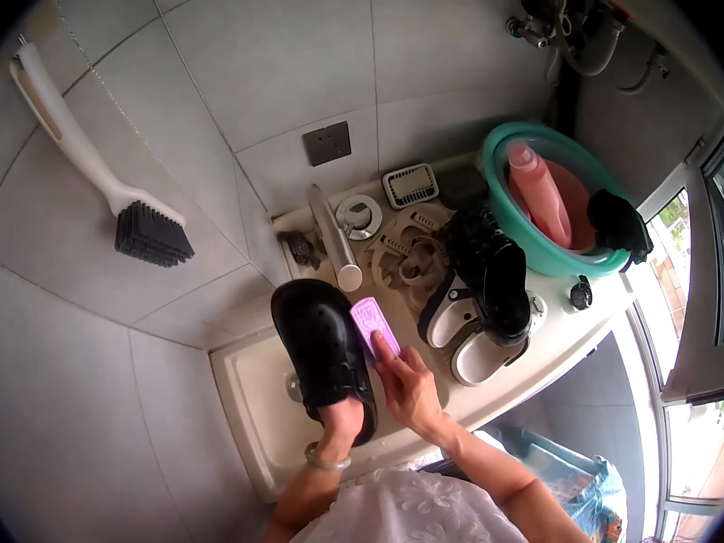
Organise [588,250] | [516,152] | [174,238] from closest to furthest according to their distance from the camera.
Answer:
[174,238] → [516,152] → [588,250]

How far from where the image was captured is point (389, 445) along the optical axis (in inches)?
18.28

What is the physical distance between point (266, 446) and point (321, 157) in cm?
61.3

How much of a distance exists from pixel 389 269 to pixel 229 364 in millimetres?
404

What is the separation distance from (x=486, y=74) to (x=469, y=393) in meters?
0.68

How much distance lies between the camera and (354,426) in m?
0.33

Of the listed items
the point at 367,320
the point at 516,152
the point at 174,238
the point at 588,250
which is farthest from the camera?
the point at 588,250

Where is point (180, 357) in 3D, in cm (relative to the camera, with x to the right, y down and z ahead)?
(-34.8, 16.0, 43.3)

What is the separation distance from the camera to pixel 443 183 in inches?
27.06

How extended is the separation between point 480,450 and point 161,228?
455mm

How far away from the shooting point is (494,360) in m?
0.48

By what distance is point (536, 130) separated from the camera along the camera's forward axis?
55.4cm

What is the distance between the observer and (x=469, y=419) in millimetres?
473

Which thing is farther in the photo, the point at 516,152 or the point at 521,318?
the point at 516,152

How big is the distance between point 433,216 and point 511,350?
0.33 metres

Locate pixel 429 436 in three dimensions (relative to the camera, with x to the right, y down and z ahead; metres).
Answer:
(0.094, 0.223, 0.324)

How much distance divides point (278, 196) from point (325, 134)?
17.7cm

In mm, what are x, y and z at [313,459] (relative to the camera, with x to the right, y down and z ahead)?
(-64, 253, 309)

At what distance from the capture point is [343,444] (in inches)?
12.32

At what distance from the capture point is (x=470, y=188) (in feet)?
2.27

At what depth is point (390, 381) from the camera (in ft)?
1.15

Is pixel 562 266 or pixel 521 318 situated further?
pixel 562 266

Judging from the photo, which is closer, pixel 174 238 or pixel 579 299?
pixel 174 238
